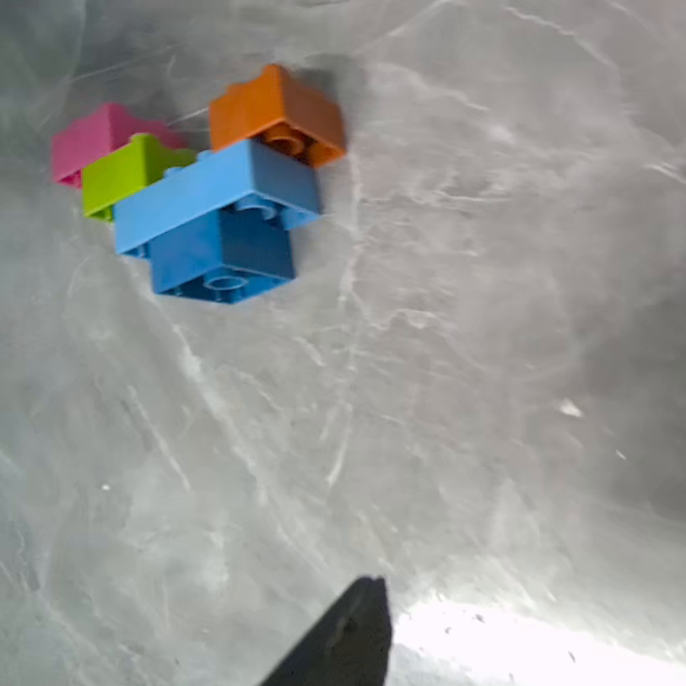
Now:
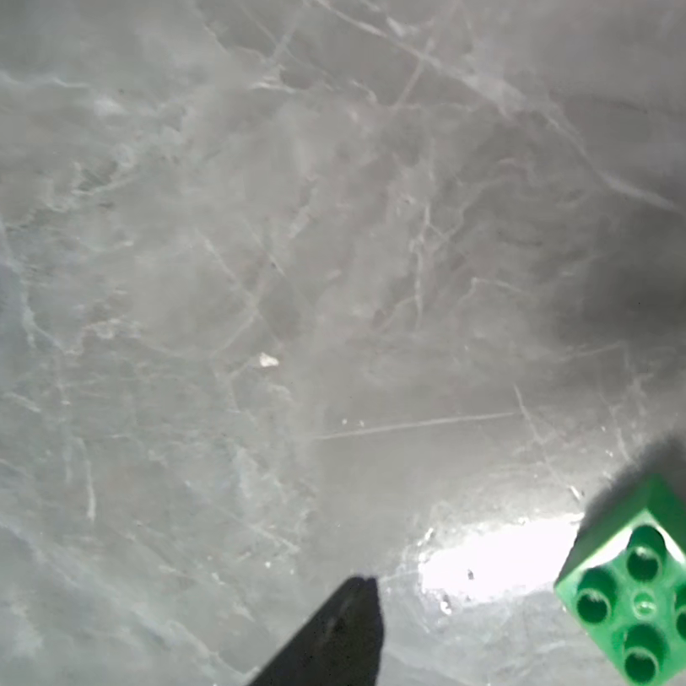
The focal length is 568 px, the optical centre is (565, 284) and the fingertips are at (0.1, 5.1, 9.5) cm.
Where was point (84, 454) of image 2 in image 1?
[348, 421]
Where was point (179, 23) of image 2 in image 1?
[597, 91]
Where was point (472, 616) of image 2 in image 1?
out of view
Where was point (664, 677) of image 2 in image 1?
out of view
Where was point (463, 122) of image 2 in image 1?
out of view
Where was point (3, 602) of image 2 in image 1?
[207, 525]
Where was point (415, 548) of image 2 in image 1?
[662, 657]
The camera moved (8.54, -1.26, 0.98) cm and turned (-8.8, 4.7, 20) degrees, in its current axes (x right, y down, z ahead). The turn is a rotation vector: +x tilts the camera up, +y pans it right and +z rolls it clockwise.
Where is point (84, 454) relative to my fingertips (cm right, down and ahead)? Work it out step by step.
Same point in image 1: (348, 421)
Lens distortion: small
With the camera's turn undone = (348, 421) rotated by (8.8, -4.7, -20) degrees = (348, 409)
Shift in x = 348 - 84 = 264 px
Pixels from centre = 348 - 565 = -217 px
Depth = (focal length * move right - pixels from centre * move ahead) / shift = (568 * 8.54 - (-217) * 0.98) / 264 = (4850.72 - (-212.66)) / 264 = 5063.38 / 264 = 19.2 cm
Right of the camera: about -16.4 cm
Down from the camera: about 5.4 cm
Offset = (right, down, depth) - fingertips = (-16.4, 5.4, 19.2) - (0.1, 5.1, 9.5) = (-16.5, 0.3, 9.7) cm
Would the fingertips close on that exact spot? no
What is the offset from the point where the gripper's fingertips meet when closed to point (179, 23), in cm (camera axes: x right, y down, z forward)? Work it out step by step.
Same point in image 1: (597, 91)
Lens distortion: small
With the camera's turn undone = (597, 91) rotated by (8.8, -4.7, -20) degrees = (463, -3)
Shift in x = 463 - 179 = 284 px
Pixels from centre = 463 - 565 = -102 px
Depth = (focal length * move right - pixels from centre * move ahead) / shift = (568 * 8.54 - (-102) * 0.98) / 284 = (4850.72 - (-99.96)) / 284 = 4950.68 / 284 = 17.4 cm
Right of the camera: about -11.9 cm
Down from the camera: about -7.5 cm
Offset = (right, down, depth) - fingertips = (-11.9, -7.5, 17.4) - (0.1, 5.1, 9.5) = (-12.0, -12.6, 7.9) cm
Would the fingertips close on that exact spot? no
